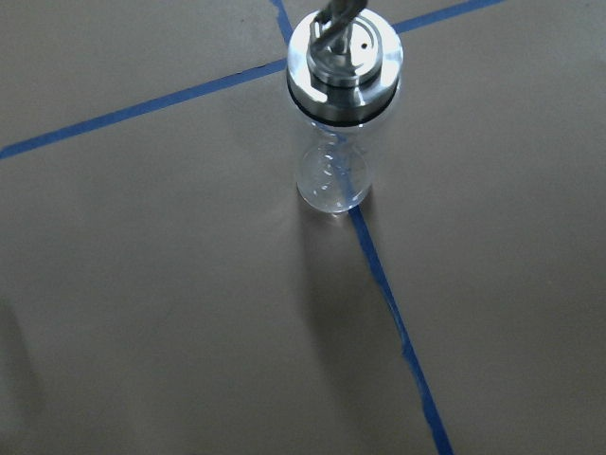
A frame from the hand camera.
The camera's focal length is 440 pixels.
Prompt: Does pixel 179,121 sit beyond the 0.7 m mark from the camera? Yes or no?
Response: no

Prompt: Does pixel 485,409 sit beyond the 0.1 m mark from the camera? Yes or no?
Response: yes

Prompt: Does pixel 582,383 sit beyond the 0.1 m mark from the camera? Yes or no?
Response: yes

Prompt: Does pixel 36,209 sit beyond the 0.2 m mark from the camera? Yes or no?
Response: yes

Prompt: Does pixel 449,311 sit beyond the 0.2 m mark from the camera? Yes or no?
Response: yes

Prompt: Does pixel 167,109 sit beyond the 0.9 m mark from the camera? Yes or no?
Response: no

